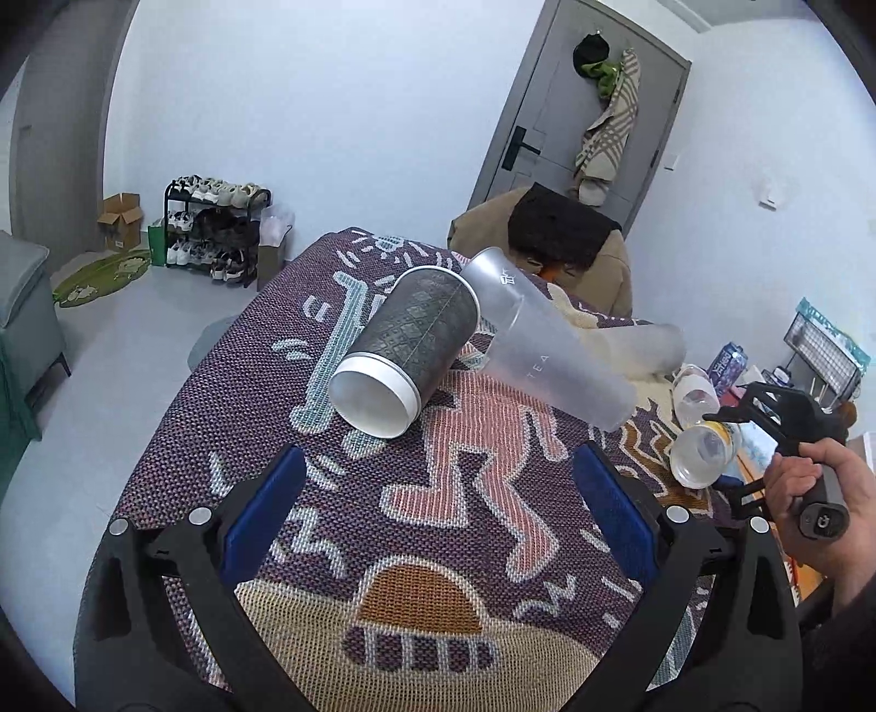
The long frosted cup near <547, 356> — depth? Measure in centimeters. 29.6 cm
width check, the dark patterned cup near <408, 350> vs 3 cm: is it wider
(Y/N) Y
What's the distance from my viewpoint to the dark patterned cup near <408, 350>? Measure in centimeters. 22.5 cm
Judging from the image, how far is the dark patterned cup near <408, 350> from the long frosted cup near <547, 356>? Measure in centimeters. 13.9 cm
